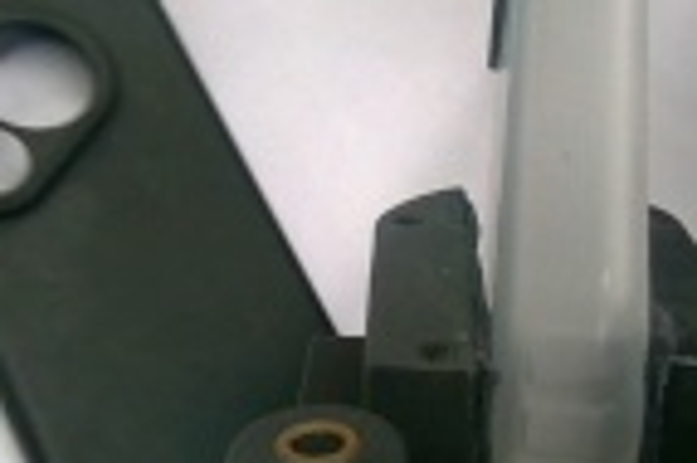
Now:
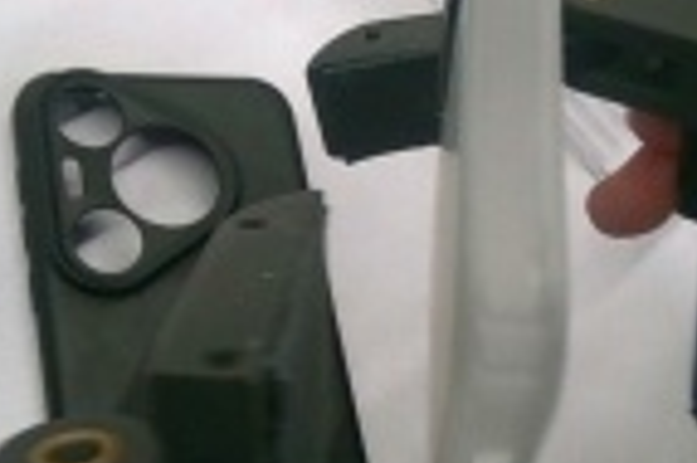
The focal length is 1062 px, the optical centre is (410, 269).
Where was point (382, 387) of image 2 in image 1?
[324, 244]
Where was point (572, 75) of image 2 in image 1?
moved
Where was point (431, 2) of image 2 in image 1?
out of view
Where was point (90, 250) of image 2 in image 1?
out of view
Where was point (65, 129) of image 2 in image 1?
out of view
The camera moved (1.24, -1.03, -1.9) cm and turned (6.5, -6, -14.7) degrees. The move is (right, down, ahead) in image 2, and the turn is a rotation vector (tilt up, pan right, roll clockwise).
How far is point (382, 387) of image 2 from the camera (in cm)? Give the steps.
Same point in image 1: (324, 244)
Lens distortion: small
Without the rotation = (324, 244) rotated by (-6.5, 6, 14.7) degrees = (428, 357)
Shift in x = 428 - 382 = 46 px
Pixels from centre = 428 - 410 = 18 px
Depth = (focal length * move right - pixels from centre * move ahead) / shift = (1062 * 1.24 - 18 * (-1.9)) / 46 = (1316.88 - (-34.2)) / 46 = 1351.08 / 46 = 29.4 cm
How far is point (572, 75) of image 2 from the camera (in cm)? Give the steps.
Same point in image 1: it moved, so can't triangulate
Estimated depth ~ 17.3 cm
